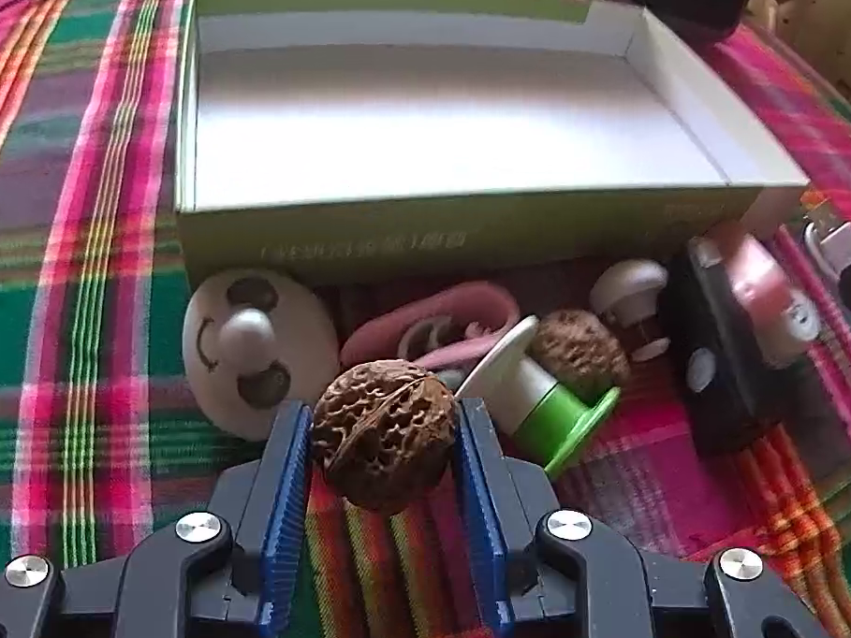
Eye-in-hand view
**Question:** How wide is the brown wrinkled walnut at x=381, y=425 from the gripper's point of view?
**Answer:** 0.03 m

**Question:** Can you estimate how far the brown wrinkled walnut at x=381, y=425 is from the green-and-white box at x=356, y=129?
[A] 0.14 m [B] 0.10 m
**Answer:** A

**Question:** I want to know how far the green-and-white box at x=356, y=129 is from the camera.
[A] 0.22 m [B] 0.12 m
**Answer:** A

